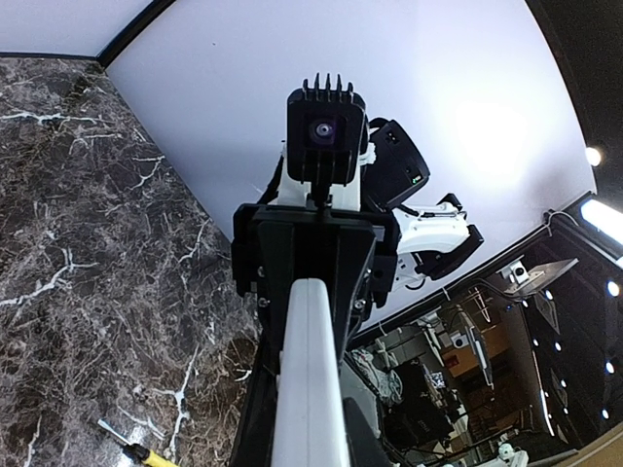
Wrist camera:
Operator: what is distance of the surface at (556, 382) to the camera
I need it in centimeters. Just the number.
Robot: 337.1
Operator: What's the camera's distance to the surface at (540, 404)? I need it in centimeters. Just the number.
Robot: 347.0
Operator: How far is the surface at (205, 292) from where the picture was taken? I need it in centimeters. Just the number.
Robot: 57.2
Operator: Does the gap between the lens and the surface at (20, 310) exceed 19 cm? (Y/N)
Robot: Y
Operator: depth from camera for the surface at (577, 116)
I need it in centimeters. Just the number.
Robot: 62.9
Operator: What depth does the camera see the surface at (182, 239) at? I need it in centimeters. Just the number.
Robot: 59.4
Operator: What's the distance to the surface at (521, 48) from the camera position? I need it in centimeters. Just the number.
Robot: 59.2
